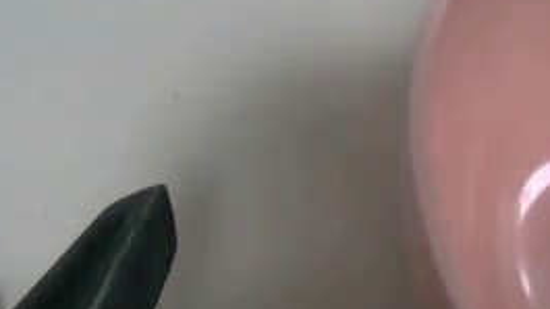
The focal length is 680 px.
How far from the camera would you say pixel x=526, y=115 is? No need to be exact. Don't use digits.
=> Seventeen centimetres
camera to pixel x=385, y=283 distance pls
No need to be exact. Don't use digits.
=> Nineteen centimetres
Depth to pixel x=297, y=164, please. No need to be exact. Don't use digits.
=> Twenty-one centimetres
